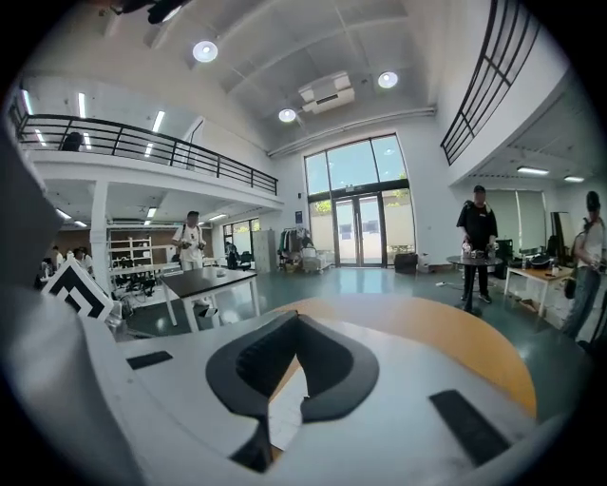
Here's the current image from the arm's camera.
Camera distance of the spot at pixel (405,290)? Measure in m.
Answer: 2.17 m from the camera.
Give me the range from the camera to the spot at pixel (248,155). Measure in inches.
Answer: Roughly 157 in.
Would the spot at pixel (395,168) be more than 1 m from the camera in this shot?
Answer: yes
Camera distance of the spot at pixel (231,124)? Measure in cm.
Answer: Somewhere near 324 cm.
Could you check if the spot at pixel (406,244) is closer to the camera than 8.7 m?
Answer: yes
